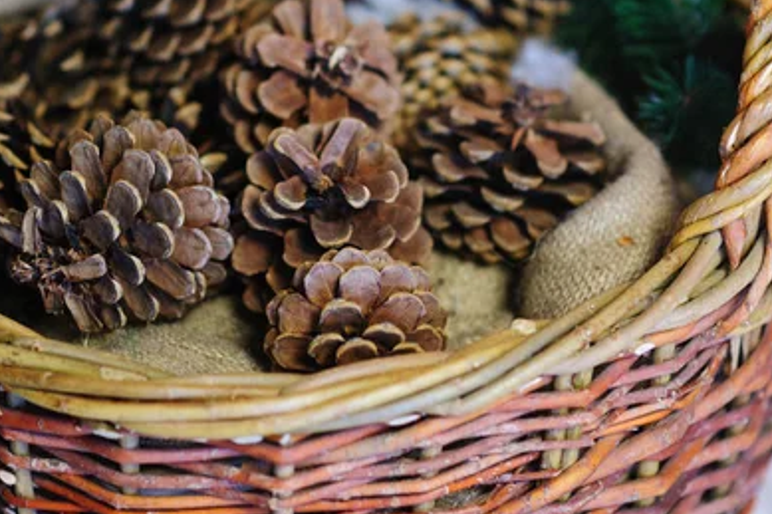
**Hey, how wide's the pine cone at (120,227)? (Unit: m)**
0.066 metres

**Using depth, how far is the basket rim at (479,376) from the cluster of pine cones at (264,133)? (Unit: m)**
0.125 metres

